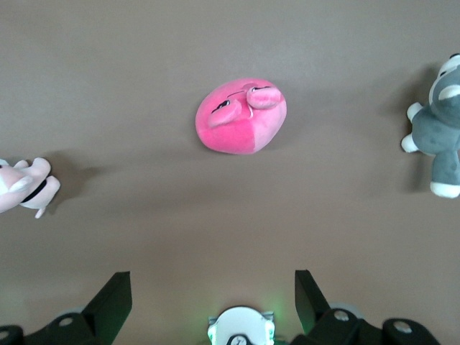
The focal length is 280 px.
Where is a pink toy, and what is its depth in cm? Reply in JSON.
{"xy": [240, 116], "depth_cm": 49.6}
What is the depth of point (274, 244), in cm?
72.2
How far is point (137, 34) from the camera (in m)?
0.602
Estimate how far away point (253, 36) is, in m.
0.599
